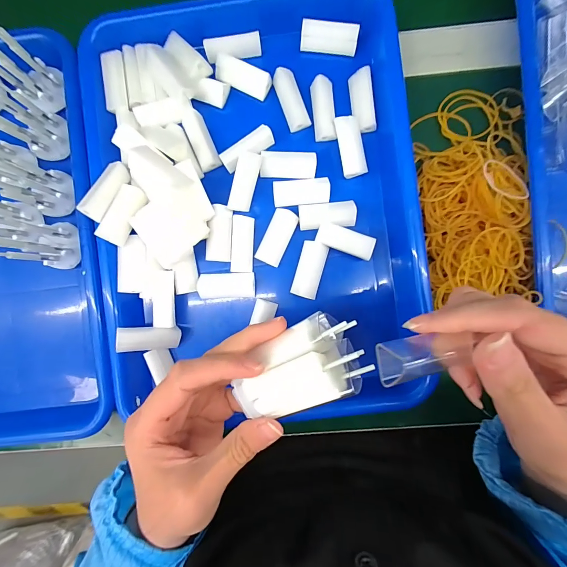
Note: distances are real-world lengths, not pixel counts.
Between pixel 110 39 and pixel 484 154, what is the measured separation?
1.027 ft

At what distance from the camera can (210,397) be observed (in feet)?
0.647

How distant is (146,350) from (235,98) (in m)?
0.223

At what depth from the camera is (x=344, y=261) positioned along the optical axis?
0.853 feet

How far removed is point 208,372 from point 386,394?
5.87 inches

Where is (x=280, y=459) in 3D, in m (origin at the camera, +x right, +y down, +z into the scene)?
(-0.003, 0.140, 0.250)

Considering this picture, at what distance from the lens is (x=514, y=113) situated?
25.9 cm

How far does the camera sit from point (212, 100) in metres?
0.252

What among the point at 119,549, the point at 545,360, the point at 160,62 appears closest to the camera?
the point at 545,360

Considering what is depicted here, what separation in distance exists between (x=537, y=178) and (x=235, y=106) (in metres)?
0.245

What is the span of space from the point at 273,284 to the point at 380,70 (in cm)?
19.1

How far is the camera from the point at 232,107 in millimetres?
263

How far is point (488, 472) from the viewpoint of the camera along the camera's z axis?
0.677 ft

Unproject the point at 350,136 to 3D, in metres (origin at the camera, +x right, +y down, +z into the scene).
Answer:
(0.053, -0.117, 0.246)

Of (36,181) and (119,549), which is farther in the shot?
(36,181)

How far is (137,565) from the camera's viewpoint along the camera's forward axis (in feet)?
0.606

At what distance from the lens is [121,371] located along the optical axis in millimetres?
245

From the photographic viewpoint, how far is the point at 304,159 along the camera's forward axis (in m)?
0.252

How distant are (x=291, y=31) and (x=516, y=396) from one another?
29.8 centimetres

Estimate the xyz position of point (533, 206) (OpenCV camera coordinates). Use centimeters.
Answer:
(19.0, -5.9, 23.8)

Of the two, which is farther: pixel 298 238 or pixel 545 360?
pixel 298 238

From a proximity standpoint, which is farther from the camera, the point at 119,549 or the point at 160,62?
the point at 160,62

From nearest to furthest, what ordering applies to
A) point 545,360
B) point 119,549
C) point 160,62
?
point 545,360 → point 119,549 → point 160,62
